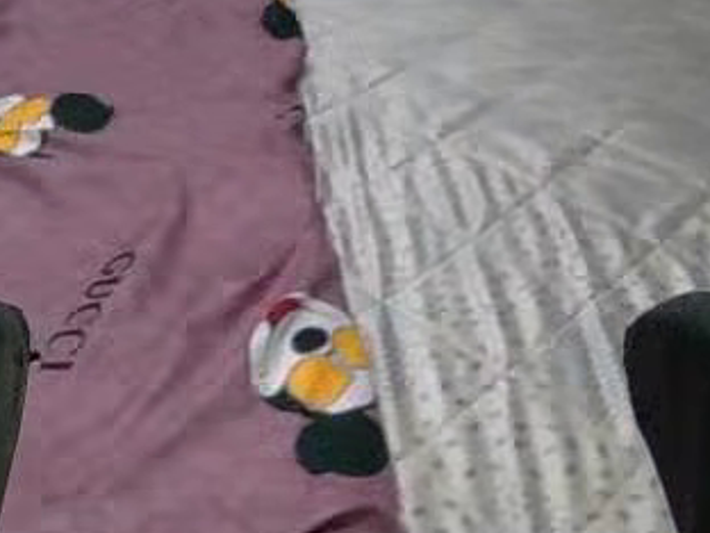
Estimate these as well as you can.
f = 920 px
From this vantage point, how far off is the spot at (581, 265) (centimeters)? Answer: The camera sees the spot at (581, 265) at a depth of 67.5 centimeters.
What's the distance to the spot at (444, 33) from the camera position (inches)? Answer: Along the camera's viewing axis, the spot at (444, 33) is 36.2 inches out.
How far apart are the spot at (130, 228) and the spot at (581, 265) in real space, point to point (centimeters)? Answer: The spot at (130, 228) and the spot at (581, 265) sit about 31.8 centimeters from each other.
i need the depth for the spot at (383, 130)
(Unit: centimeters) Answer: The spot at (383, 130) lies at roughly 78.1 centimeters from the camera.
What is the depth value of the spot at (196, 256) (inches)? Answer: Seen from the camera, the spot at (196, 256) lies at a depth of 23.6 inches.
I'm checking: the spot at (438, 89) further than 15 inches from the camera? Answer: yep
